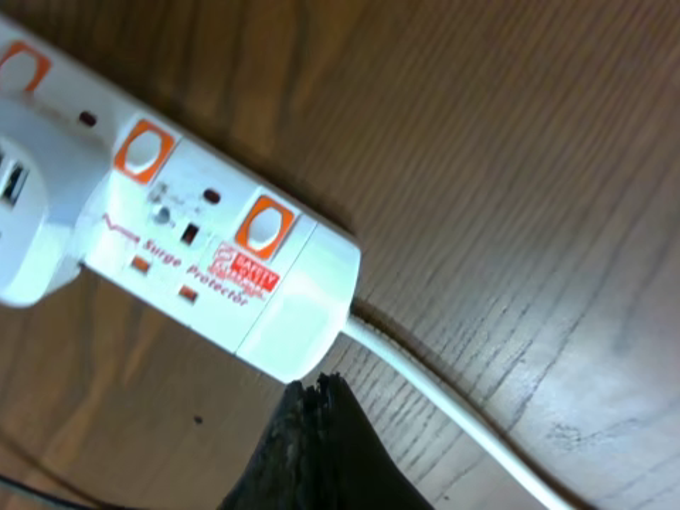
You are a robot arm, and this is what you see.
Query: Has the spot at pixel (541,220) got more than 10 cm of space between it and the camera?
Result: Yes.
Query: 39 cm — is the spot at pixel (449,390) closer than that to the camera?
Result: Yes.
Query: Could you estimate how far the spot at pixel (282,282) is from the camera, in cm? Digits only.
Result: 18.0
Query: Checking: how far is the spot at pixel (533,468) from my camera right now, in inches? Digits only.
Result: 9.0
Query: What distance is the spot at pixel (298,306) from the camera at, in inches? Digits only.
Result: 7.2
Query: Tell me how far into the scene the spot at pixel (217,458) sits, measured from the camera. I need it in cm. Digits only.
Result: 23.2
